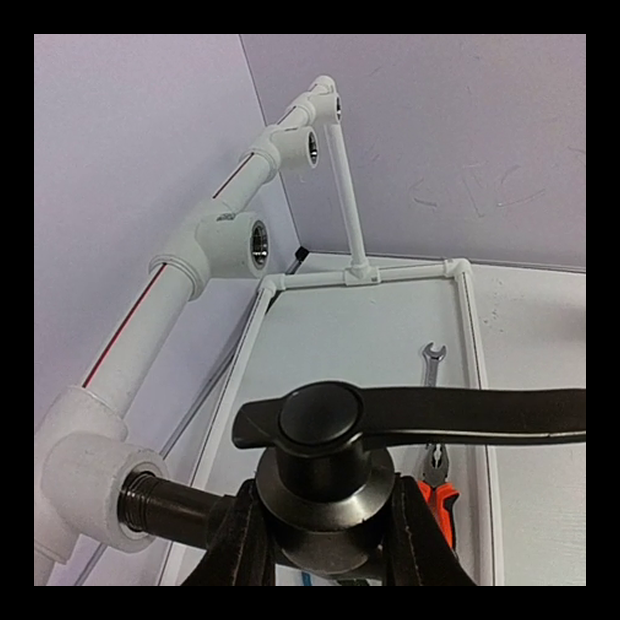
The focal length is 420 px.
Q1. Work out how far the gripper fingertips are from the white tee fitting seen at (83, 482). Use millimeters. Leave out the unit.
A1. 81

